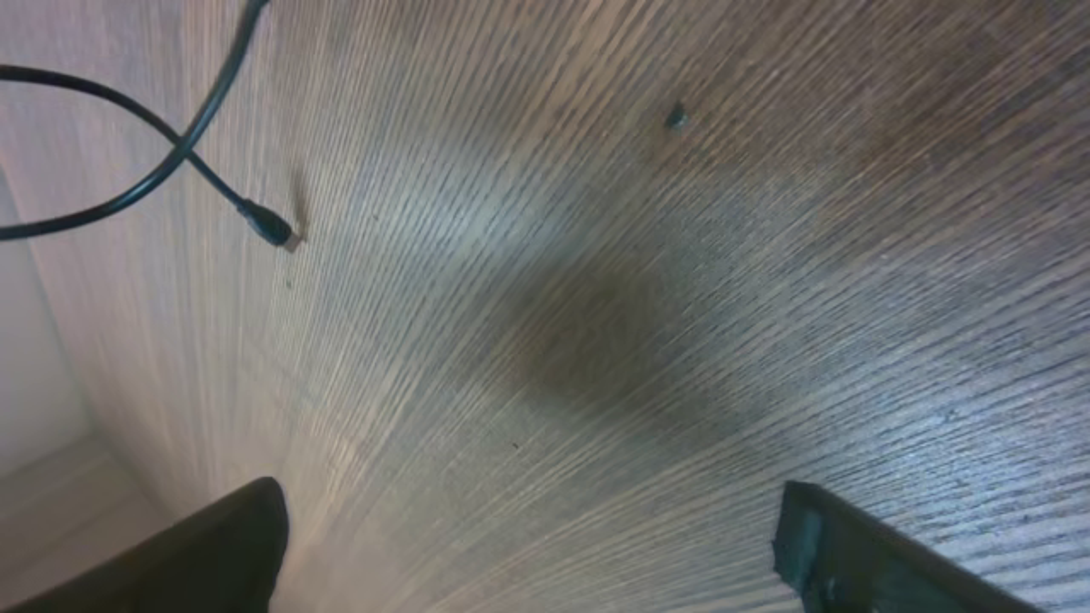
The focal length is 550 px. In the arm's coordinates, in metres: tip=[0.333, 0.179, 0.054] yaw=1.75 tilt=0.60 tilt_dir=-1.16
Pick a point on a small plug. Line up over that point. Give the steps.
Small plug: pixel (269, 227)
Where the gripper would land: (681, 330)
Error right in the picture ≈ -0.175 m
Error up in the picture ≈ -0.013 m, ignoring height (the point only appears above the landing spot because of the viewpoint)
Picture right, in the arm's axes = (cos(yaw), sin(yaw)) = (cos(1.75), sin(1.75)) = (-0.178, 0.984)
Picture up, in the arm's axes = (-sin(yaw), cos(yaw)) = (-0.984, -0.178)
Move = error right × picture right + error up × picture up = -0.175 × (-0.178, 0.984) + (-0.013) × (-0.984, -0.178) = (0.044, -0.170) m
Goal = tip + move = (0.333, 0.179) + (0.044, -0.170) = (0.377, 0.009) m
Distance to move = √(0.044² + (-0.170)²) = 0.176 m
Lined up before moving (within 0.02 m)? 0.176 ≥ 0.02, so no
